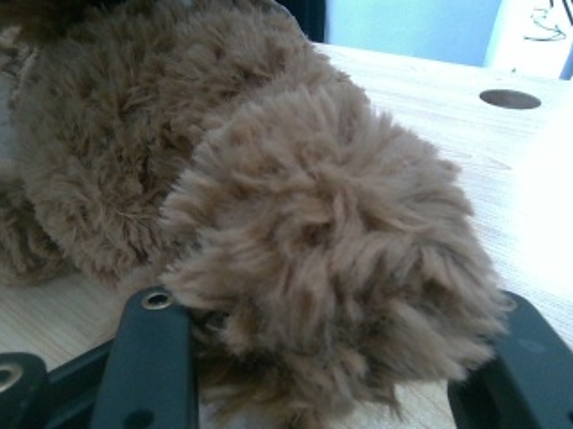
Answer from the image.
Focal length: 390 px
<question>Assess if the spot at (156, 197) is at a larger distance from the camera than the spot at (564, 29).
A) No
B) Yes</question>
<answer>A)</answer>
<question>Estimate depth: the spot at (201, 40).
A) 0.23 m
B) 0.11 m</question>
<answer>B)</answer>
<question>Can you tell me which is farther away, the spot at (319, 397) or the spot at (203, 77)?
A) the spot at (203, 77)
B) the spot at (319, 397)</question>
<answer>A)</answer>
